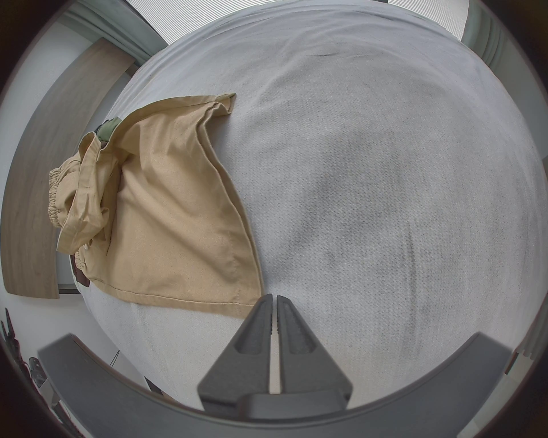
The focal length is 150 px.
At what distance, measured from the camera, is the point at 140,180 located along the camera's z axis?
139 millimetres

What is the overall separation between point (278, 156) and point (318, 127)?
0.130ft

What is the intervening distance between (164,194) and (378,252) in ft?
0.613

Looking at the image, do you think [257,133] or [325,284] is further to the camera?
[257,133]

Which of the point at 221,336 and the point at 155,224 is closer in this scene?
the point at 221,336

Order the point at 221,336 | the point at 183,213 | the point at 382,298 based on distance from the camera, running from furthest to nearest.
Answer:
the point at 183,213, the point at 221,336, the point at 382,298

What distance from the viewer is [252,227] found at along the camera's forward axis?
0.345 ft

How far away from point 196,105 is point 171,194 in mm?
102

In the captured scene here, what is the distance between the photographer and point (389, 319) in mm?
68

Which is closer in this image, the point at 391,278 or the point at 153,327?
the point at 391,278

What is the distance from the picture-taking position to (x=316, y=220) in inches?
3.67

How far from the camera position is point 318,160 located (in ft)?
0.317

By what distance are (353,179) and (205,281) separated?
132 millimetres

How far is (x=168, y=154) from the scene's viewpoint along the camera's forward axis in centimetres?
12.4

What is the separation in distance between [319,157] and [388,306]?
0.110 meters

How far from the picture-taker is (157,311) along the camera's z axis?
0.396ft

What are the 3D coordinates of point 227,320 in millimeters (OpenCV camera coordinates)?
(-35, 78, 98)

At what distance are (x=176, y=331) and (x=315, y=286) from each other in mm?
146

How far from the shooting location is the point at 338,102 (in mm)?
98

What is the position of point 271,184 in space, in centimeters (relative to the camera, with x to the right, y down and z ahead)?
(-0.1, -2.5, 10.5)

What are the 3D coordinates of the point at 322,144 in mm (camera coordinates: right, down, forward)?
(36, -54, 97)

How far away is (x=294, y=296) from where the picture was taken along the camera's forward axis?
0.092 metres

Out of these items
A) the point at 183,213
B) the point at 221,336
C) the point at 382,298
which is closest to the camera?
the point at 382,298
